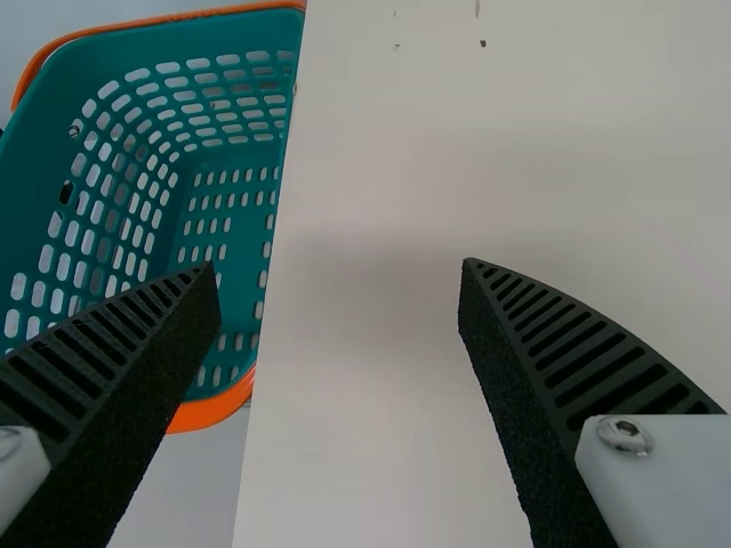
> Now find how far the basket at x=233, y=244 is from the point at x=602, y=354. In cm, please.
around 49.3 cm
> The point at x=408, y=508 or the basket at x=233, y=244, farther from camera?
the basket at x=233, y=244
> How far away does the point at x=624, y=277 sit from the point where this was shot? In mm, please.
around 223 mm
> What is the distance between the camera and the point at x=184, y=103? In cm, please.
around 51.2 cm
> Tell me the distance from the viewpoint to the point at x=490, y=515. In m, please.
around 0.191 m
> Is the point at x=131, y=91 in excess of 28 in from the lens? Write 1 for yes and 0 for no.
0
